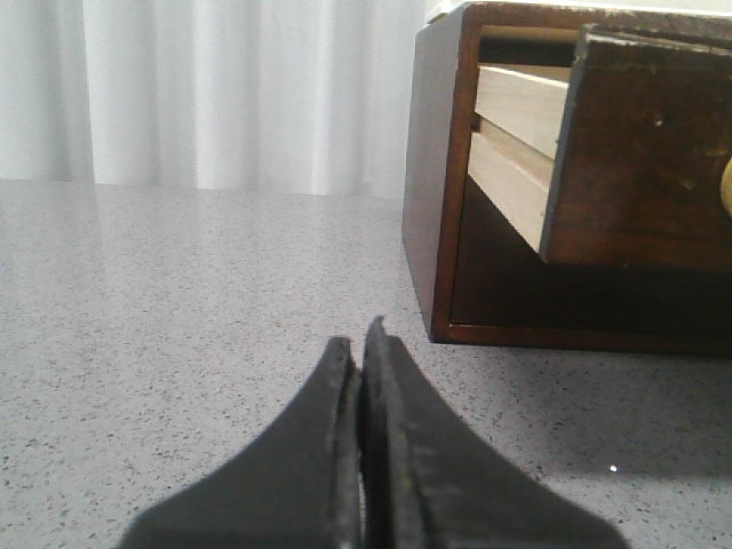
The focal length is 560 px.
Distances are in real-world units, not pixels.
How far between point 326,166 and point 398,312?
16.29 inches

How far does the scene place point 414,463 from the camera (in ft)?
0.234

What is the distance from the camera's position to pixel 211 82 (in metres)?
0.745

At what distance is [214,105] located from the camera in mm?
755

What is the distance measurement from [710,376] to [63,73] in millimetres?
792

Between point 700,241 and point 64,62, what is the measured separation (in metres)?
0.784

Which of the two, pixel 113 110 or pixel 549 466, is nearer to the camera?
pixel 549 466

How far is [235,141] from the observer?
0.773 metres

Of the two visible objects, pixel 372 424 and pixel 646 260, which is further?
pixel 646 260

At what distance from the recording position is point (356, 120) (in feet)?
2.527

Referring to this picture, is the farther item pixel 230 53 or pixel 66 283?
pixel 230 53

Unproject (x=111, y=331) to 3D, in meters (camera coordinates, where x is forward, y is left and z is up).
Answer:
(0.374, 0.169, -0.054)

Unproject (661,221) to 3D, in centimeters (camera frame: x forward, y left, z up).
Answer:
(19.6, -10.2, 1.0)

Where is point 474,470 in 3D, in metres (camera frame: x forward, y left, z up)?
(0.070, -0.013, -0.028)

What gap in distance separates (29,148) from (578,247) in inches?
31.64

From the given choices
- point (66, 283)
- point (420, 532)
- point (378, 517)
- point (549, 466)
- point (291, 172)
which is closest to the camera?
point (420, 532)

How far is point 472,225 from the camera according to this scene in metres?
0.350

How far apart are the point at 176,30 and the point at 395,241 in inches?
16.03

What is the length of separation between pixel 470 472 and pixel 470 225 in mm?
289

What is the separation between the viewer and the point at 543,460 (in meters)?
0.268

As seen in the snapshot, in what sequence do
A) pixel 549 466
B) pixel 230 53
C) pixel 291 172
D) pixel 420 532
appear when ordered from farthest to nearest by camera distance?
pixel 291 172 > pixel 230 53 > pixel 549 466 > pixel 420 532

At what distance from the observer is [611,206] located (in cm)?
19.4

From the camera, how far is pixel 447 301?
36.7cm
